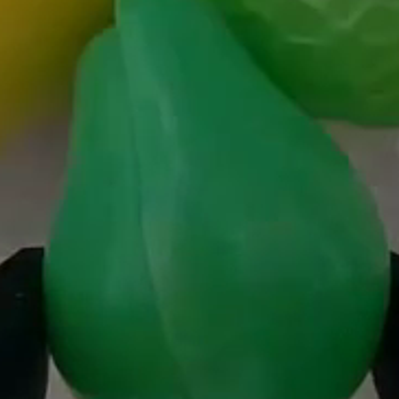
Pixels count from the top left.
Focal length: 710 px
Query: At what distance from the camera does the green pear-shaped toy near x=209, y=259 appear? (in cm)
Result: 8.0 cm.
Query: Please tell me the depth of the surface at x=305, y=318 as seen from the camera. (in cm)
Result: 8.4 cm.
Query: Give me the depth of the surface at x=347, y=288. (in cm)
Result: 8.6 cm.
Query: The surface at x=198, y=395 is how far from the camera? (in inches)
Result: 3.3 in.
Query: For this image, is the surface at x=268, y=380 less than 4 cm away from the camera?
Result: No.
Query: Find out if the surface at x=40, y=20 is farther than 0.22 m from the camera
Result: No.
